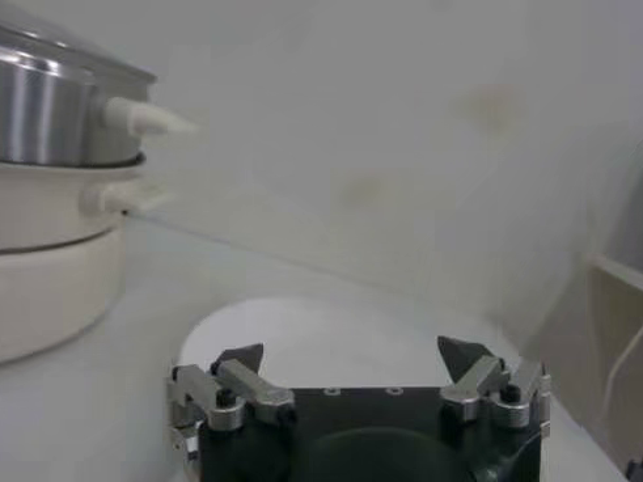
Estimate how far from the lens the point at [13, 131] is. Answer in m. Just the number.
0.253
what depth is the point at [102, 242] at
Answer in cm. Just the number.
34.7
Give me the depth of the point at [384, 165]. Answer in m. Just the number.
0.658
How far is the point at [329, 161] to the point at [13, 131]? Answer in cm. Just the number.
45.1
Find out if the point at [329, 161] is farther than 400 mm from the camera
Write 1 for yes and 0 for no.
1
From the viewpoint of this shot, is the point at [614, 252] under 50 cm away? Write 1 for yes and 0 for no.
0
